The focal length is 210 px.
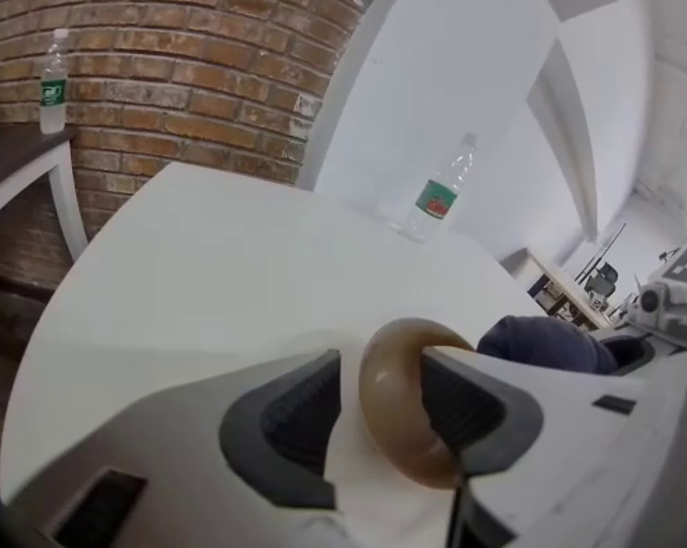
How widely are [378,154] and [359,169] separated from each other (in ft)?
0.16

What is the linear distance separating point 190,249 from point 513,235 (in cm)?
152.0

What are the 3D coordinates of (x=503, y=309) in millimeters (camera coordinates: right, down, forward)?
(302, 75, 332)

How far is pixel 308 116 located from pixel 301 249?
0.39 meters

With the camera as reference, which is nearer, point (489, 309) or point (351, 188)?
point (489, 309)

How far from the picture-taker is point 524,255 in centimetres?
128.7

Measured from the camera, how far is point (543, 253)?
4.806 ft

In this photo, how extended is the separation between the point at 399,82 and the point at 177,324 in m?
0.44

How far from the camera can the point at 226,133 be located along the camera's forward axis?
39.0 cm

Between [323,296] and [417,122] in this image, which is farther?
[417,122]

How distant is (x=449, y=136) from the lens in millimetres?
346

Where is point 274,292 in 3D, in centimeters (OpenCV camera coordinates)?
(-6.3, 1.8, 18.8)

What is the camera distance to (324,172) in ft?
1.16

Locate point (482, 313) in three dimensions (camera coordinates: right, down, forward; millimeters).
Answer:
(224, 69, 295)

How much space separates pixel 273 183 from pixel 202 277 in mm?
243

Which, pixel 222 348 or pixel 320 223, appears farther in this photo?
pixel 320 223

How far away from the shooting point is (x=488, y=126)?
0.34 metres

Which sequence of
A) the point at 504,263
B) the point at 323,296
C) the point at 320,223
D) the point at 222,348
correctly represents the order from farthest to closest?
the point at 504,263, the point at 320,223, the point at 323,296, the point at 222,348

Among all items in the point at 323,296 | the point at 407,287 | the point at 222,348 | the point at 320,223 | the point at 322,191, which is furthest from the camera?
the point at 322,191

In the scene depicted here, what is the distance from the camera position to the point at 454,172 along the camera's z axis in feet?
0.99

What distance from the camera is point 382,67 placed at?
0.776 feet

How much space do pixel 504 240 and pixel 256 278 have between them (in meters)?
1.41

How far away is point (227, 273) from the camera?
180 millimetres
